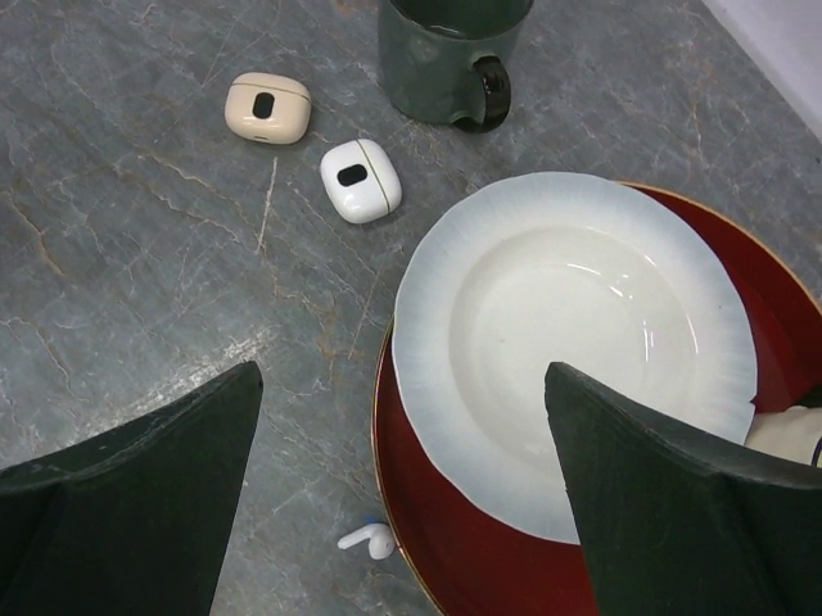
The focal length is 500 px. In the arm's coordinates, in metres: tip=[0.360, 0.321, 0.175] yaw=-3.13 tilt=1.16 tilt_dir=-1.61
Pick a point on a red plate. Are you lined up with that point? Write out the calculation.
Red plate: at (450, 558)
Going straight down, the gripper lands at: (377, 415)
Offset right in the image: about 0.042 m
Offset up in the image: about -0.077 m
Image right, in the arm's axes = (cos(yaw), sin(yaw)) = (cos(-3.13), sin(-3.13)) = (-1.000, -0.012)
Image up, in the arm's axes = (-sin(yaw), cos(yaw)) = (0.012, -1.000)
Move = offset right * image right + offset up * image up = 0.042 * (-1.000, -0.012) + (-0.077) * (0.012, -1.000) = (-0.043, 0.076) m
Goal = tip + move = (0.360, 0.321) + (-0.043, 0.076) = (0.317, 0.397) m
Length of the move = sqrt((-0.043)^2 + 0.076^2) = 0.087 m
Lined up (within 0.02 m)? 0.087 >= 0.02, so no
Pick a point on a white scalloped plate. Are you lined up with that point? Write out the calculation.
White scalloped plate: at (578, 322)
Going straight down, the gripper lands at: (377, 415)
Offset right in the image: about 0.123 m
Offset up in the image: about 0.056 m
Image right, in the arm's axes = (cos(yaw), sin(yaw)) = (cos(-3.13), sin(-3.13)) = (-1.000, -0.012)
Image up, in the arm's axes = (-sin(yaw), cos(yaw)) = (0.012, -1.000)
Move = offset right * image right + offset up * image up = 0.123 * (-1.000, -0.012) + 0.056 * (0.012, -1.000) = (-0.122, -0.057) m
Goal = tip + move = (0.360, 0.321) + (-0.122, -0.057) = (0.238, 0.264) m
Length of the move = sqrt((-0.122)^2 + (-0.057)^2) = 0.135 m
Lined up (within 0.02 m)? 0.135 >= 0.02, so no
